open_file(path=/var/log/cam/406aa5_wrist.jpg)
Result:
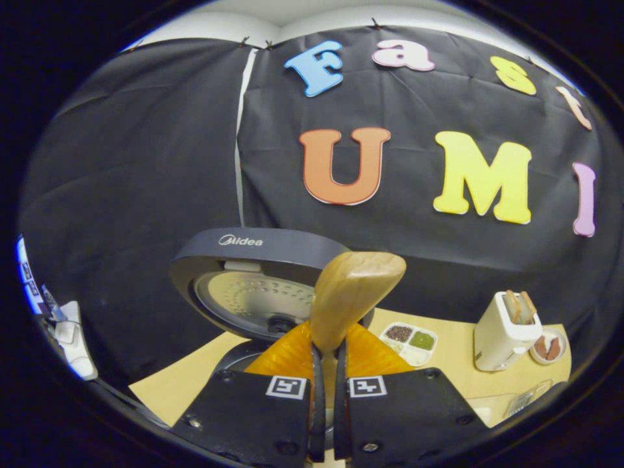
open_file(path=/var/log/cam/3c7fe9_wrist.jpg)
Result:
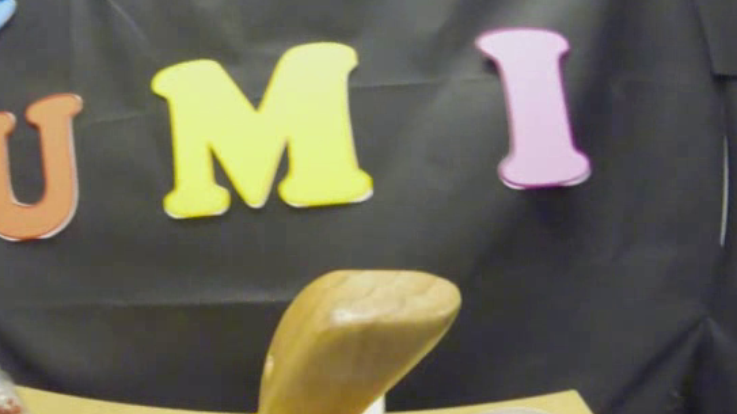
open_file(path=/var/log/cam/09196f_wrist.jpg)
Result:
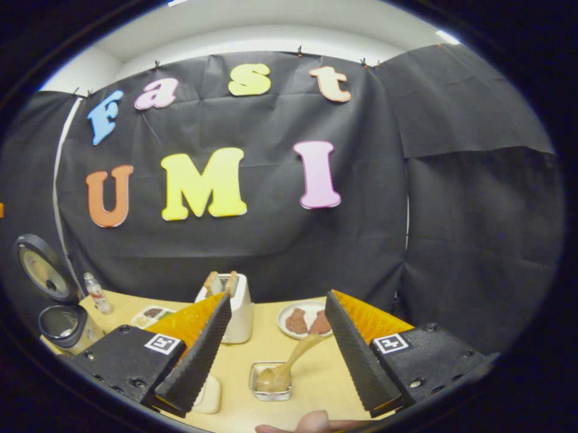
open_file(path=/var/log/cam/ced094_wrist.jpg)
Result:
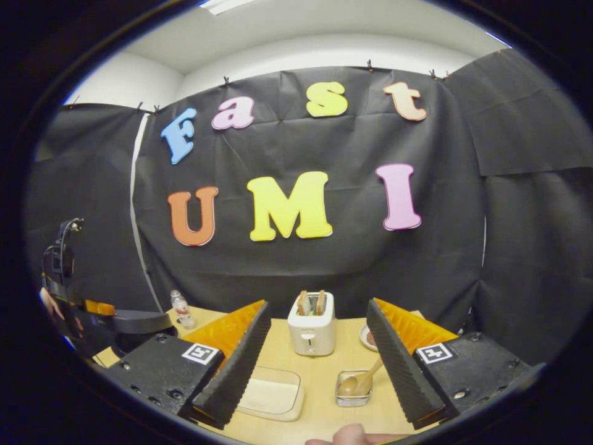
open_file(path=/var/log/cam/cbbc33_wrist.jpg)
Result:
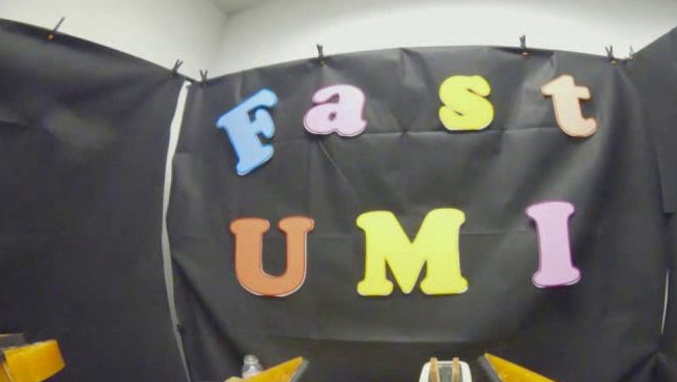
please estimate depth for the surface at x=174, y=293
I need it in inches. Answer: 44.2 in.
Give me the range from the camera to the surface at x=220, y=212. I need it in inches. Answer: 47.5 in.
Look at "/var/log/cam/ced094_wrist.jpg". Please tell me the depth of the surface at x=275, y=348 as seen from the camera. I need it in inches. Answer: 20.8 in.
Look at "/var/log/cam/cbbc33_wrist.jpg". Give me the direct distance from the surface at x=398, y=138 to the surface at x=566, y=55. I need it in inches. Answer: 35.3 in.
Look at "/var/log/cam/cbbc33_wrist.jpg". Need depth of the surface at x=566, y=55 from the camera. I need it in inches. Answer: 43.0 in.
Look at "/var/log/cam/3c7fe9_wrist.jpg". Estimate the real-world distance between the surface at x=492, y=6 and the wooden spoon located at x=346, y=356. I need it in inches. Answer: 30.8 in.
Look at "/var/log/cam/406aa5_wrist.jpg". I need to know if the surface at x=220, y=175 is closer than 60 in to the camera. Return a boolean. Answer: True
